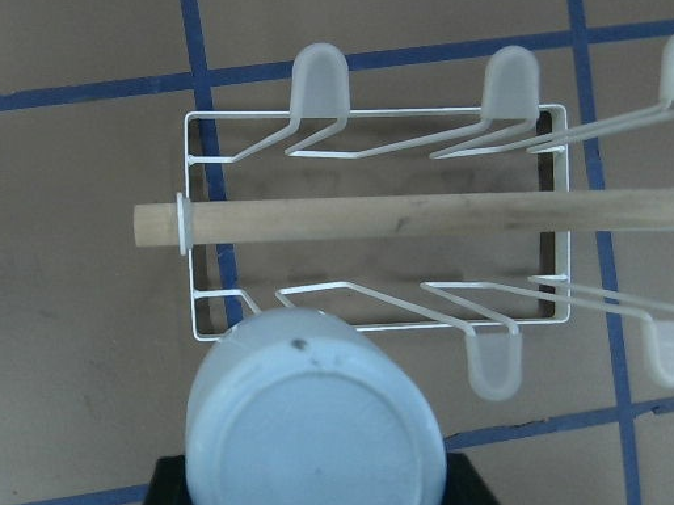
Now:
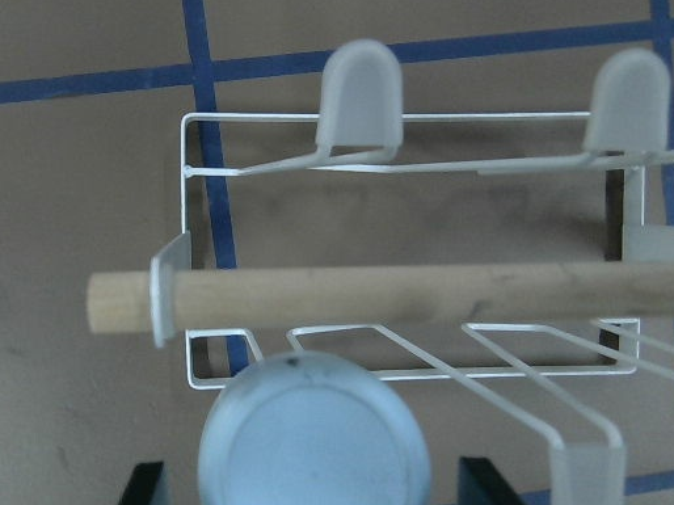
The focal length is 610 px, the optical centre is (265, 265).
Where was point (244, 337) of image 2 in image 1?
[240, 297]
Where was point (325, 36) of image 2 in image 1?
[301, 47]
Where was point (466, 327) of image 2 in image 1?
[427, 285]
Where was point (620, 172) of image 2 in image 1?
[550, 155]
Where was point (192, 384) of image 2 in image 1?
[196, 337]
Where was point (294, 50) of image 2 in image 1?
[276, 59]
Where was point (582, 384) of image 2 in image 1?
[526, 335]
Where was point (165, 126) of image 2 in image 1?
[171, 125]
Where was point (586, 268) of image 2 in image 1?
[478, 196]
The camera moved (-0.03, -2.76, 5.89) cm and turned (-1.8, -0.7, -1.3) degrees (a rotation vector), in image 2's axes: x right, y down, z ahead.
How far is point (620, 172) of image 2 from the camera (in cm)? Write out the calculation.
In image 1: (550, 155)
Lens distortion: small
With the camera's turn undone = (550, 155) rotated by (1.8, 0.7, 1.3) degrees = (564, 141)
Shift in x = 564 - 620 = -56 px
Pixels from centre = 564 - 265 = 299 px
Depth = (focal length * move right - pixels from centre * move ahead) / shift = (610 * (-0.03) - 299 * 5.89) / (-56) = (-18.3 - 1761.11) / (-56) = -1779.41 / (-56) = 31.8 cm
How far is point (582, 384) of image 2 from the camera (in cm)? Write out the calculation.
In image 1: (526, 335)
Lens distortion: small
With the camera's turn undone = (526, 335) rotated by (1.8, 0.7, 1.3) degrees = (533, 322)
Shift in y = 322 - 384 = -62 px
Pixels from centre = 322 - 265 = 57 px
Depth = (focal length * move down - pixels from centre * move ahead) / shift = (610 * (-2.76) - 57 * 5.89) / (-62) = (-1683.6 - 335.73) / (-62) = -2019.33 / (-62) = 32.6 cm
